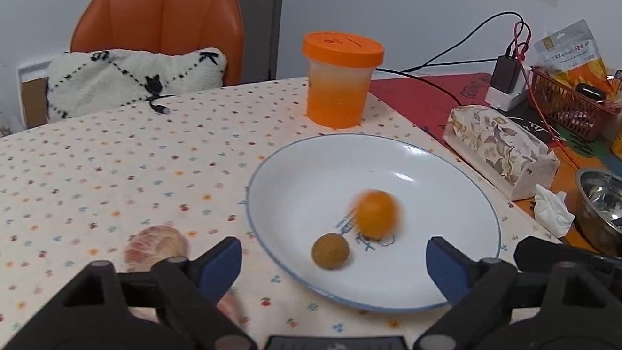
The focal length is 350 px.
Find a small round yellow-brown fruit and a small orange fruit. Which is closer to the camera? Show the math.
Small round yellow-brown fruit: at (330, 251), depth ≈ 24.6 cm
Small orange fruit: at (377, 211), depth ≈ 27.4 cm
Depths: 24.6 < 27.4
Closer: small round yellow-brown fruit
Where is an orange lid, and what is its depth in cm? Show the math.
Location: (345, 50)
Edge pixels: (303, 43), (383, 55)
Apparent span = √((383 − 303)² + (55 − 43)²) = 81 px
Real span ≈ 9.8 cm
Distance = focal length × real span / apparent span = 350 × 9.8 / 81 = 42.3 cm
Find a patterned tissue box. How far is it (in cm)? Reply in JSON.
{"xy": [489, 141], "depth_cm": 38.9}
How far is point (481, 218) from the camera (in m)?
0.284
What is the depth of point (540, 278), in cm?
8.8
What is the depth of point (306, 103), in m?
0.502
